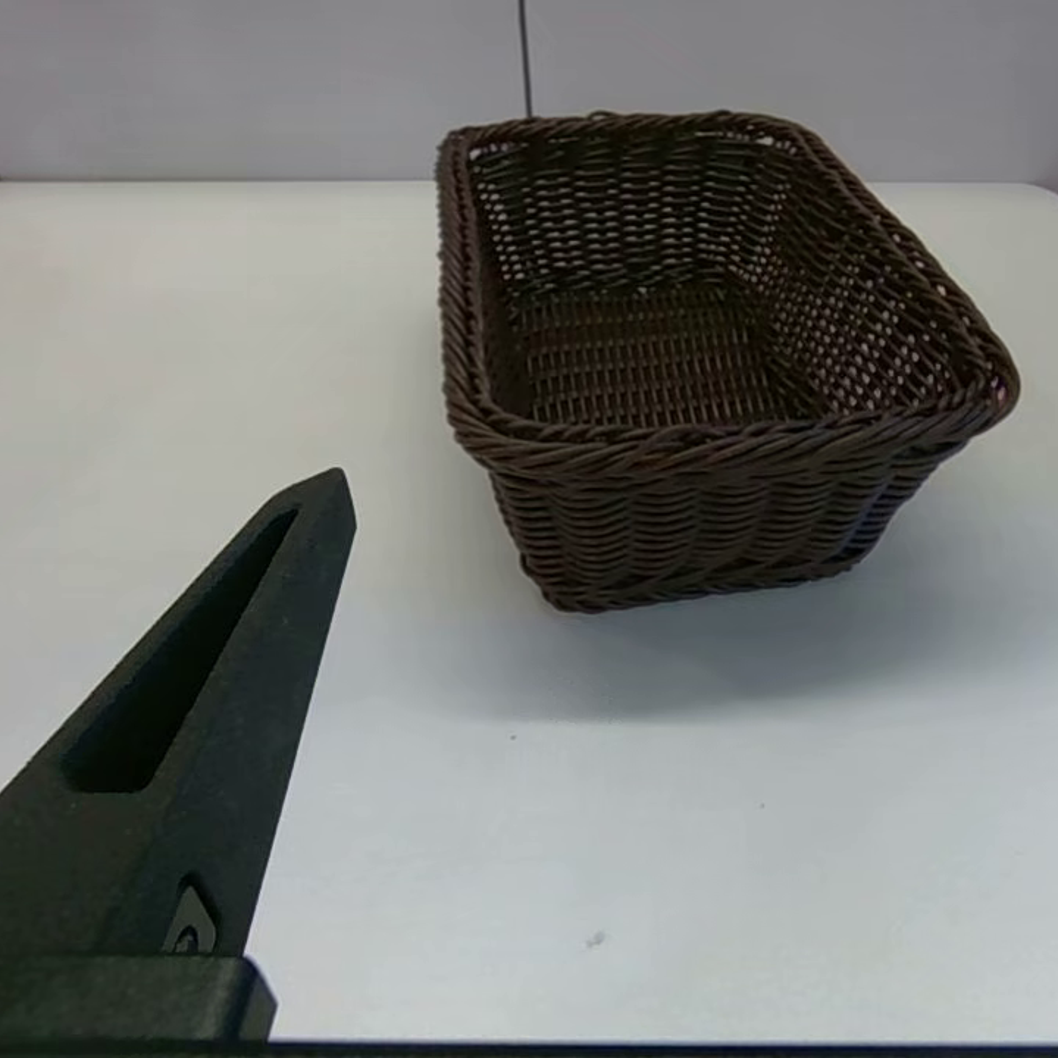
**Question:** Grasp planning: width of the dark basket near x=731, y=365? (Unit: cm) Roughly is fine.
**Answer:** 19 cm

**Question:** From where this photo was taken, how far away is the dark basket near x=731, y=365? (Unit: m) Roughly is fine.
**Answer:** 0.48 m

